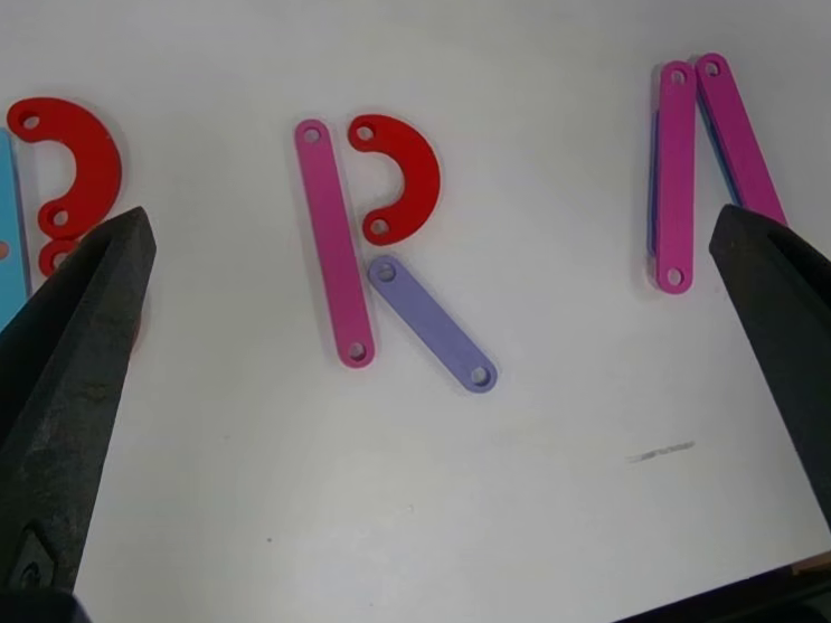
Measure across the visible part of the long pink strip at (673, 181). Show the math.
Real size ~ 13.1 cm
Endpoints: (672, 293), (676, 62)
Size in the image = sqrt((676 - 672)**2 + (293 - 62)**2) = 231 px
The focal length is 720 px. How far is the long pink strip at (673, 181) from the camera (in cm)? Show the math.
Distance from the camera = focal length * real size / size in the image = 720 * 13.1 / 231 = 40.8 cm
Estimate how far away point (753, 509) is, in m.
0.380
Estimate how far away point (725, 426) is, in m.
0.385
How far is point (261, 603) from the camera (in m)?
0.341
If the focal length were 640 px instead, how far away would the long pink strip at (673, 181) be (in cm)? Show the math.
Distance from the camera = focal length * real size / size in the image = 640 * 13.1 / 231 = 36.3 cm
